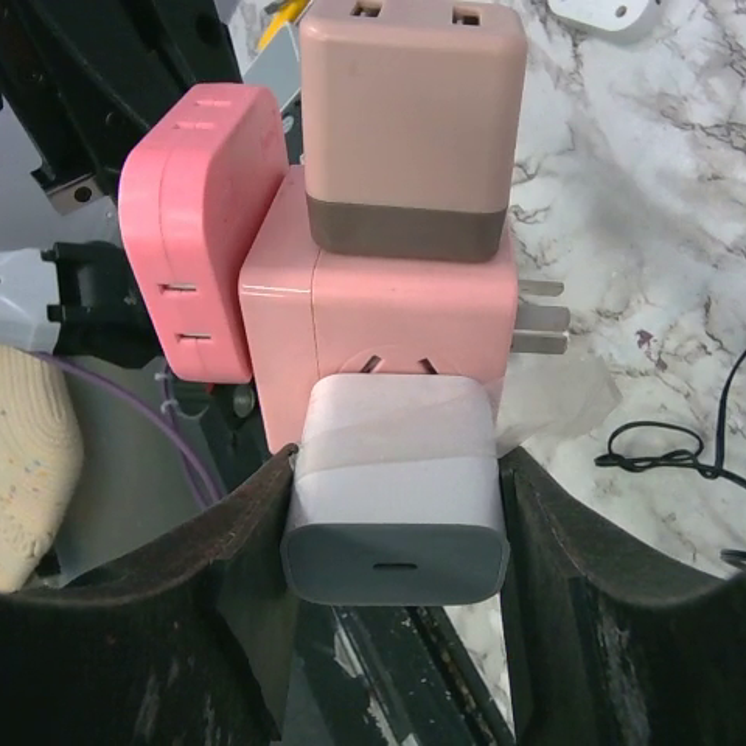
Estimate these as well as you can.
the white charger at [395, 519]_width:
1.5 in
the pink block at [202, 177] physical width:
1.1 in
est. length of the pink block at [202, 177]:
2.6 in
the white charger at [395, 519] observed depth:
4.3 in
